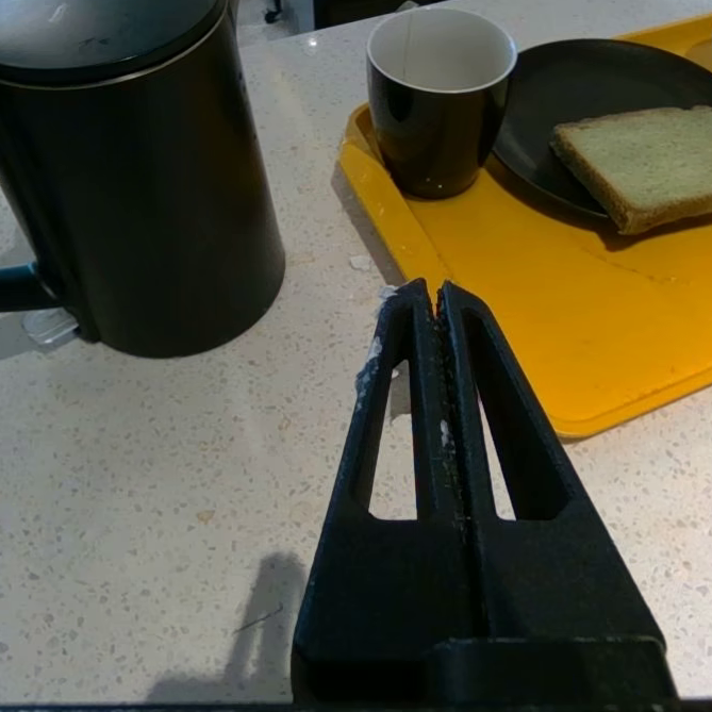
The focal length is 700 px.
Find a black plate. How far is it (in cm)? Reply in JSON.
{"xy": [583, 77], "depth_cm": 54.5}
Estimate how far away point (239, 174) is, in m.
0.348
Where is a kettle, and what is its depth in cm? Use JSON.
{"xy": [77, 48], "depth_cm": 26.6}
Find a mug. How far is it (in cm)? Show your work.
Location: (441, 53)
Edge pixels: (369, 87), (502, 118)
Size in the image = √((502 − 369)² + (118 − 87)²) = 137 px
Actual size ≈ 8.3 cm
Depth = focal length × actual size ÷ size in the image = 700 × 8.3 ÷ 137 = 42.4 cm
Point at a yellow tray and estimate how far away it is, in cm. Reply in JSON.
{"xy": [640, 316], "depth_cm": 42.6}
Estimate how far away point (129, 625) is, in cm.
32.1
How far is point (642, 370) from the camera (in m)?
0.403
